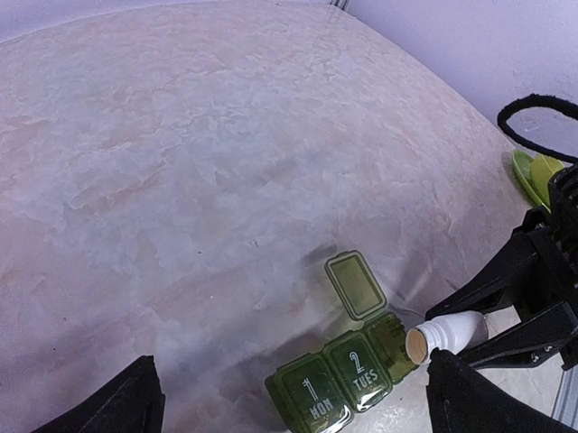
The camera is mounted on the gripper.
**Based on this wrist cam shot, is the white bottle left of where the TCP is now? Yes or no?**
No.

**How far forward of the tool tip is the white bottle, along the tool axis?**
1.7 in.

